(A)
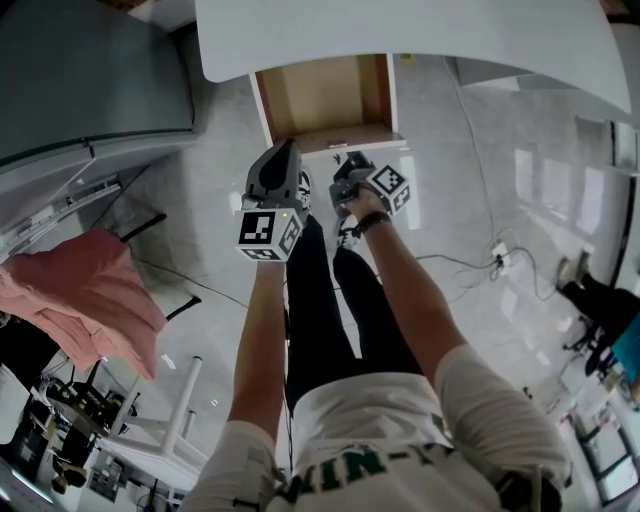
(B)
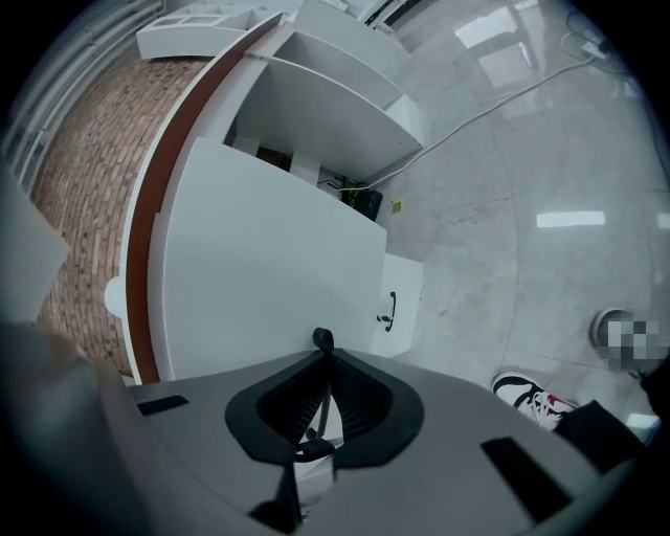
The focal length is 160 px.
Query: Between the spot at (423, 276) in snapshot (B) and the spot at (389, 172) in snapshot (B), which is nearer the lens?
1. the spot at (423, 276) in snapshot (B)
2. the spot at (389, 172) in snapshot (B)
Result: 1
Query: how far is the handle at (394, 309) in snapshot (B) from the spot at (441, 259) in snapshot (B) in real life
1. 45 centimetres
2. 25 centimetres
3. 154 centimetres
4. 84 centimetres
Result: 2
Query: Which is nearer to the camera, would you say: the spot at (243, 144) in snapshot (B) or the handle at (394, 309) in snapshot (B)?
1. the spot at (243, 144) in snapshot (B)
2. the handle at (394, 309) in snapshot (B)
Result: 2
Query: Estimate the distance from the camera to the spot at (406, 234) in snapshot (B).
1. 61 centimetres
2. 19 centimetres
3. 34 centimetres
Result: 1
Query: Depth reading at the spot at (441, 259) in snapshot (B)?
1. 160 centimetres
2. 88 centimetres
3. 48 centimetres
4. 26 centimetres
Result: 3
